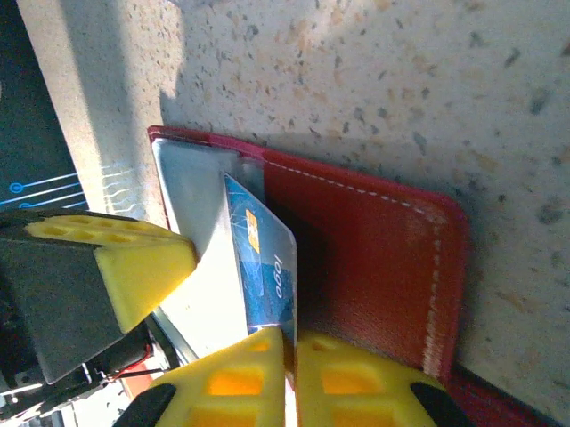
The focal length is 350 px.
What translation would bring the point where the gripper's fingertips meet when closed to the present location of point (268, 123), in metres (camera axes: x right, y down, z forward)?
(-0.006, -0.062, 0.007)

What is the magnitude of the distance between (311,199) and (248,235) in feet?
0.09

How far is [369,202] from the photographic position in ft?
0.24

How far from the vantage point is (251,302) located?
0.12 meters

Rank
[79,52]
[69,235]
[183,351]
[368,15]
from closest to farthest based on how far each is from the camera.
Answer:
[368,15] < [69,235] < [79,52] < [183,351]

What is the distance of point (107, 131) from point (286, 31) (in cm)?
24.2

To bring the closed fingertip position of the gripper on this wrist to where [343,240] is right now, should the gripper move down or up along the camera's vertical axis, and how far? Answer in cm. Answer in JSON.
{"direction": "up", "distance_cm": 2.9}

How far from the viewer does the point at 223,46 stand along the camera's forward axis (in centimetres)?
10.5

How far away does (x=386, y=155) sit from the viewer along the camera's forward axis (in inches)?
2.80

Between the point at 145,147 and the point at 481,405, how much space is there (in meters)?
0.20

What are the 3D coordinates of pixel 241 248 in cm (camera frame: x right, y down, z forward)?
(-1.5, 1.0, 11.5)

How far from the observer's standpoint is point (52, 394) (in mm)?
344

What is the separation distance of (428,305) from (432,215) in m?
0.02

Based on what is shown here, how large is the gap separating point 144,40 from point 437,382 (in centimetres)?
16.8

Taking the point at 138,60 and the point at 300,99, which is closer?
the point at 300,99

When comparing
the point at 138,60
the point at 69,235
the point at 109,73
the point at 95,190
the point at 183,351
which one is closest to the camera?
the point at 69,235

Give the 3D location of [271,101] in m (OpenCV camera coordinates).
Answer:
(-0.004, -0.032, 0.096)

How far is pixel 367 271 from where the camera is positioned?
7.8 cm

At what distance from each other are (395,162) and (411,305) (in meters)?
0.03

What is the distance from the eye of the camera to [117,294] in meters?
0.13

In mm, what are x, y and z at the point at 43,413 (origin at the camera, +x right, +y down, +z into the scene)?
(-240, 194, 341)

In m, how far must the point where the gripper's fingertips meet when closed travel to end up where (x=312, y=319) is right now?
0.01

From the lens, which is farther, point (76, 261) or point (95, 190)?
point (95, 190)

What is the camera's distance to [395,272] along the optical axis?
2.84 inches

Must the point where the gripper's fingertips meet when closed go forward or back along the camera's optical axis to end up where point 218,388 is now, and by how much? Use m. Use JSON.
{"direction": "back", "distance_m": 0.022}

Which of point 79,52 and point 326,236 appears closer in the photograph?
point 326,236

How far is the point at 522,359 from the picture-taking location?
0.204 feet
